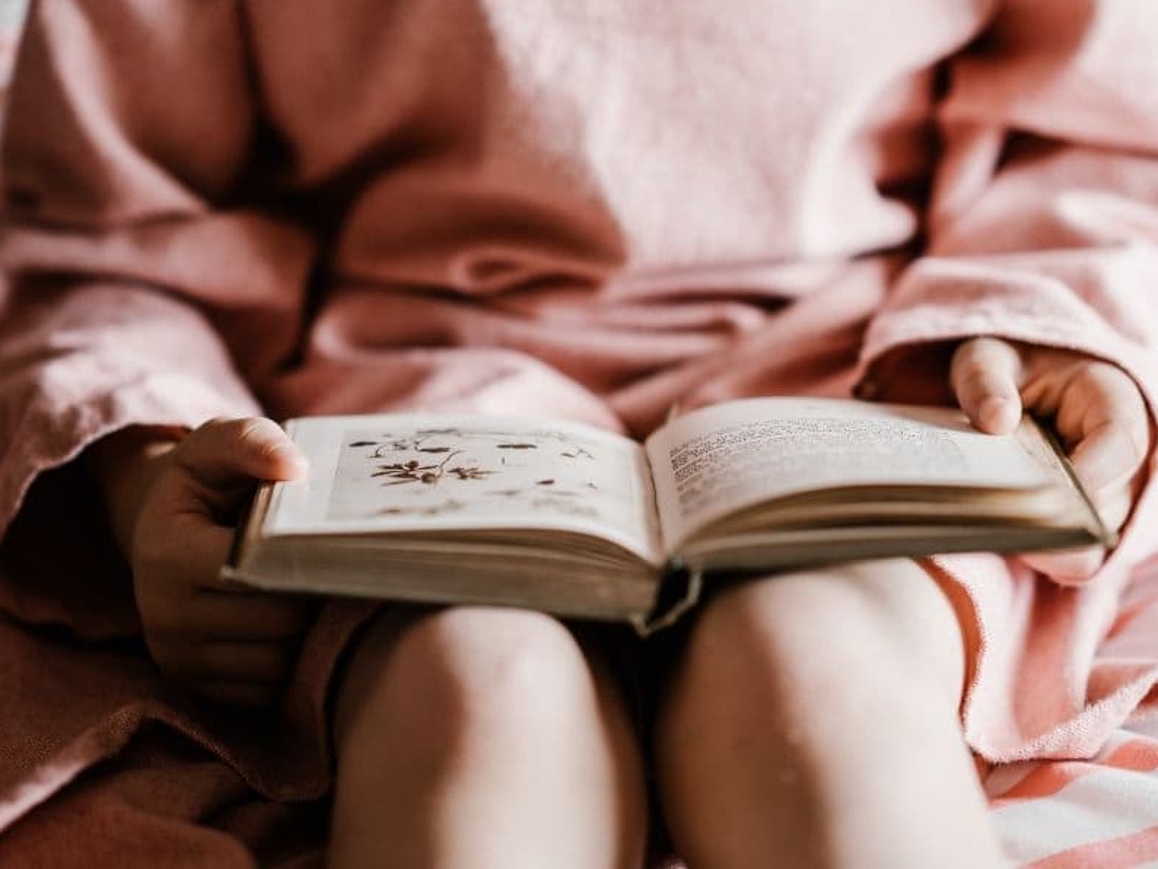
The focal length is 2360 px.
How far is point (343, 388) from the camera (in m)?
0.753
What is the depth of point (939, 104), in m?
0.817
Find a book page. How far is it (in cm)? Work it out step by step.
Location: (820, 455)
Edge pixels: (652, 465), (1020, 443)
Apparent span = sqrt((1020 - 652)**2 + (465 - 443)**2) = 369 px
True span ~ 9.7 cm
Depth = focal length * true span / apparent span = 2360 * 9.7 / 369 = 62.0 cm
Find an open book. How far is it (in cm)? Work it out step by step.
Location: (643, 503)
Edge pixels: (244, 525), (1071, 483)
Apparent span = sqrt((1071 - 244)**2 + (525 - 483)**2) = 828 px
True span ~ 21.0 cm
Depth = focal length * true span / apparent span = 2360 * 21.0 / 828 = 59.9 cm
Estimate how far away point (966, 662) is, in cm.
65.6
